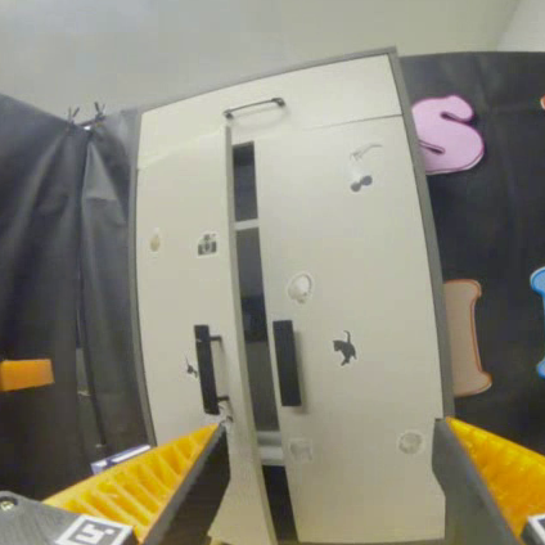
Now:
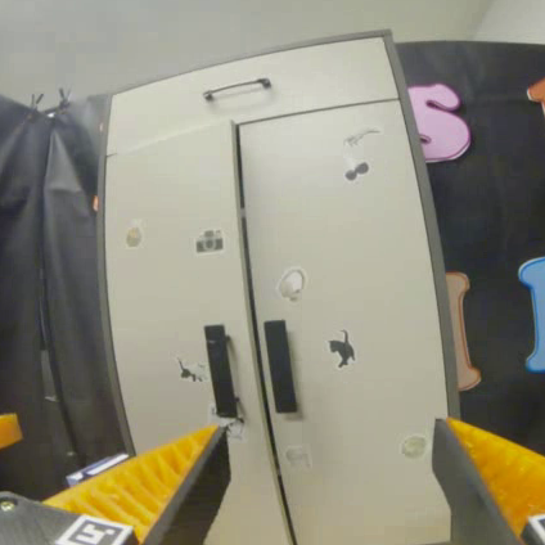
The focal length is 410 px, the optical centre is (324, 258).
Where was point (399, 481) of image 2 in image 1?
[395, 476]
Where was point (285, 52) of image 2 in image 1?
[298, 71]
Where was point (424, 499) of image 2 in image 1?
[421, 495]
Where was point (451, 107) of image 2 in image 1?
[465, 118]
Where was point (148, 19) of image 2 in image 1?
[180, 32]
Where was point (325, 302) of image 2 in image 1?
[331, 305]
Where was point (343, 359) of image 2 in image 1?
[346, 358]
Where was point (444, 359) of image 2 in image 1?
[440, 359]
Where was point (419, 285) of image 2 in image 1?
[417, 290]
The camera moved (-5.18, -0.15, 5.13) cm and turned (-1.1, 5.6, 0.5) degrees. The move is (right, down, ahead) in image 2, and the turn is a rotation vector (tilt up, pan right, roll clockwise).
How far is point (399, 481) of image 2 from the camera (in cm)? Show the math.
Match in image 1: (395, 476)
Lens distortion: too large to triangulate
Depth: about 52.2 cm
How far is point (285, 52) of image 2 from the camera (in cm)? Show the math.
Match in image 1: (298, 71)
Lens distortion: too large to triangulate
Depth: about 64.4 cm
